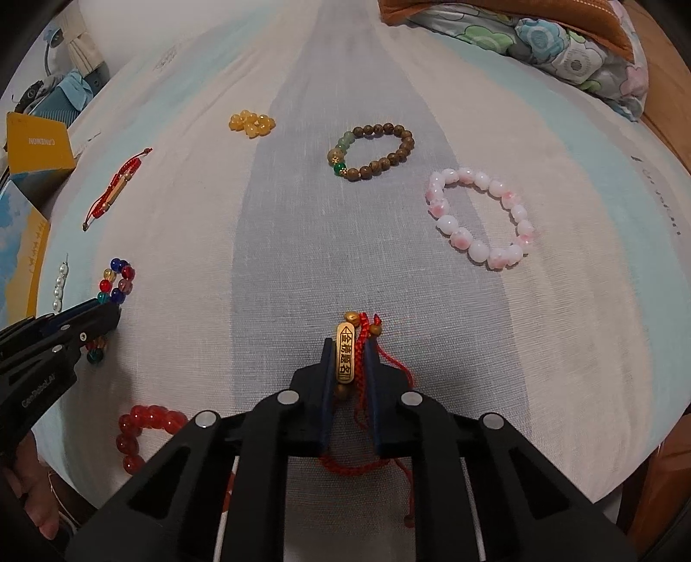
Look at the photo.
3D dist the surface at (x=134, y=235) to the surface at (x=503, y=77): 51.9 cm.
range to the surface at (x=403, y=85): 23.1 cm.
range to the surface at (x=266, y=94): 23.5 cm.
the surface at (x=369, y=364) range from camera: 10.2 cm.
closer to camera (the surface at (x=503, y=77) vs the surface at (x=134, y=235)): The surface at (x=134, y=235).
